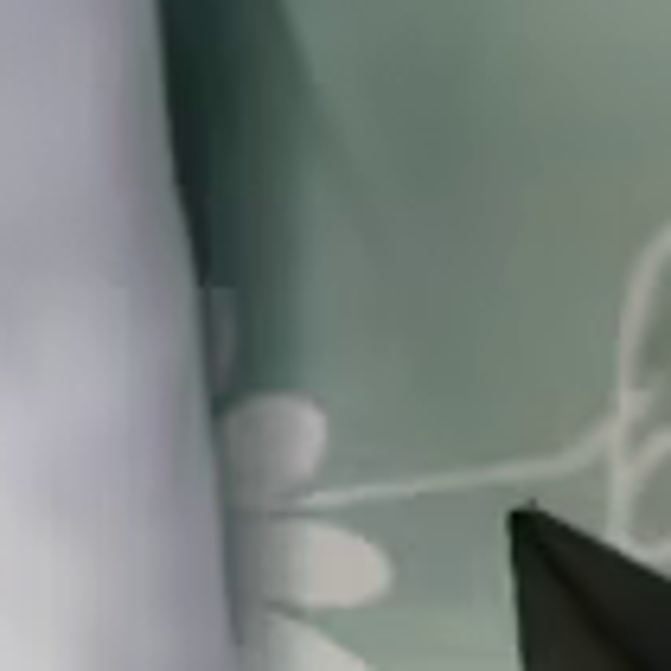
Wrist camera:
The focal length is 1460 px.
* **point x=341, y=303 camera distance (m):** 0.19
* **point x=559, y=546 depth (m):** 0.19
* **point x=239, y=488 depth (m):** 0.22
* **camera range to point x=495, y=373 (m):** 0.18
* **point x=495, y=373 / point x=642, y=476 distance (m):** 0.02
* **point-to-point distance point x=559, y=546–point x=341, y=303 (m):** 0.04
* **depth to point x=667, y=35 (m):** 0.15
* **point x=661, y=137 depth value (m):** 0.16
